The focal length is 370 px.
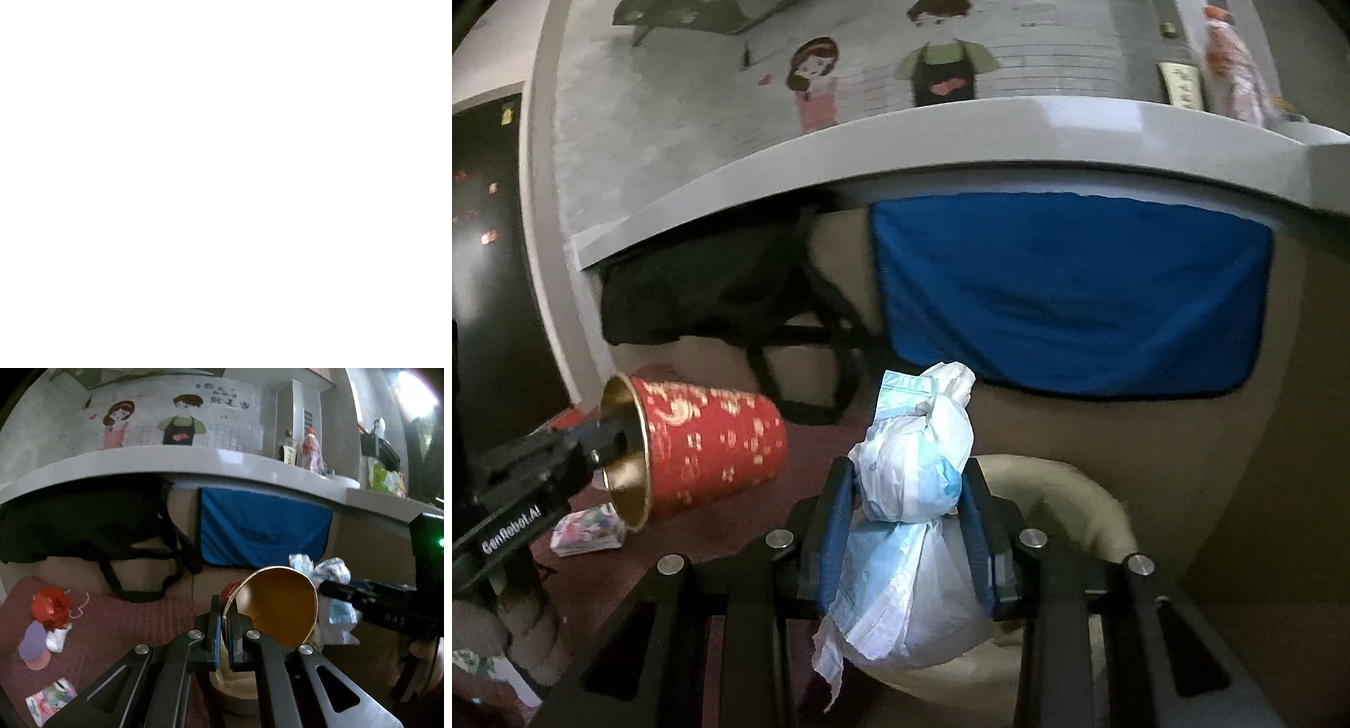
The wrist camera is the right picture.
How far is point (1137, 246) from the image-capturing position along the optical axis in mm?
228

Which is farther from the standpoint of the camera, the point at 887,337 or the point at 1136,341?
the point at 887,337

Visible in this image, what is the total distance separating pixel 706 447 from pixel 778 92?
1.181 meters

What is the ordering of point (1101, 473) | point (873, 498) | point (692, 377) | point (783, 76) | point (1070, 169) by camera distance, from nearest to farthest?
point (873, 498)
point (1070, 169)
point (1101, 473)
point (692, 377)
point (783, 76)

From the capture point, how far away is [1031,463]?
1.115 ft

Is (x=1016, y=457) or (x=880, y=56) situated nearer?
(x=1016, y=457)

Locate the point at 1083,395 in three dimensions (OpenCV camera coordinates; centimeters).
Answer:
(16.1, 2.7, 29.8)

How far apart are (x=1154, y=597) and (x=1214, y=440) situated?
1.083 ft

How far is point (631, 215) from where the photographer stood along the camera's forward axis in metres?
0.812

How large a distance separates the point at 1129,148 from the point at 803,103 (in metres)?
1.010

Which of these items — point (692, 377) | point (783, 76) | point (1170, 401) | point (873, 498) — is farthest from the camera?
point (783, 76)

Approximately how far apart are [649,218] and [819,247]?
13.29 inches

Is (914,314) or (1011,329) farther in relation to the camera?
(914,314)

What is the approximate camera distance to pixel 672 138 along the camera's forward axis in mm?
859

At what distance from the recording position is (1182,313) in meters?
0.228

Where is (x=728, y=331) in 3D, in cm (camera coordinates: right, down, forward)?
(-23.5, -4.5, 46.4)

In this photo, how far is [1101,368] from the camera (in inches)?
11.02

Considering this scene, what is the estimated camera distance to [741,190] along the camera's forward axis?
35.0cm

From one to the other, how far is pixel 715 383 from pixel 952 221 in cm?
48.6

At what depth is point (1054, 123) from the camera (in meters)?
0.205

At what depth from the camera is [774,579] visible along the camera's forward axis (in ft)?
0.209

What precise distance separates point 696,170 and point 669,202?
79.9 centimetres

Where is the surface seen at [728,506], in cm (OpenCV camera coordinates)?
(-17.9, 14.6, 33.2)
